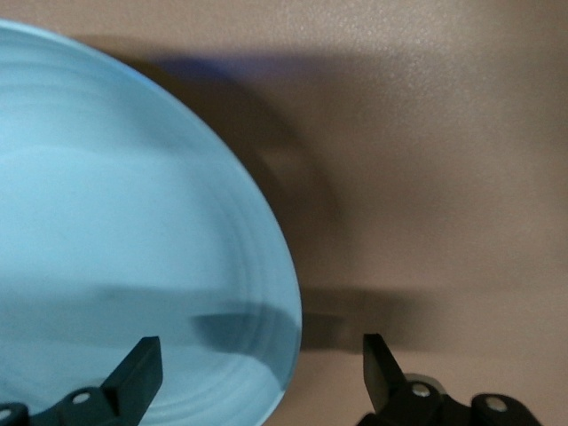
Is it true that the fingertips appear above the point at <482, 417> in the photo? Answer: Yes.
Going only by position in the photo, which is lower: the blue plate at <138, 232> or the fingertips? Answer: The fingertips are lower in the photo.
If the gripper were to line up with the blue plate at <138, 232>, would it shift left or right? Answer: From the hand's current position, the blue plate at <138, 232> is to the left.
